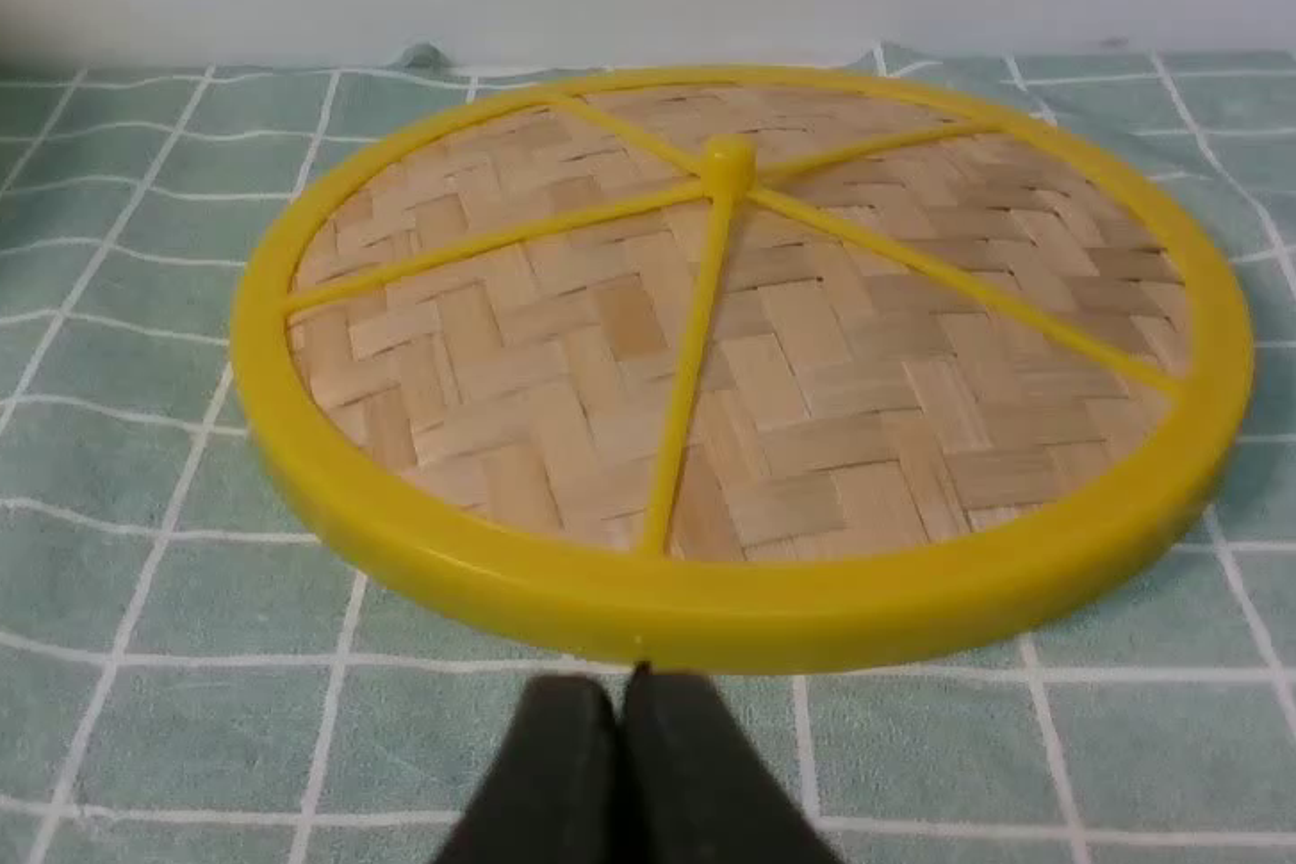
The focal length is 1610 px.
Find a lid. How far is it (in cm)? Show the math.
Pixel: (746, 367)
Endpoints: (234, 369), (1254, 369)
Size in the image = 1254 - 234 = 1020 px
Actual size ≈ 24.5 cm
Depth = focal length × actual size / size in the image = 1610 × 24.5 / 1020 = 38.7 cm
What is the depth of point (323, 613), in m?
0.353
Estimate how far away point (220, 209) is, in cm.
49.6
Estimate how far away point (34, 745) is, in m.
0.326
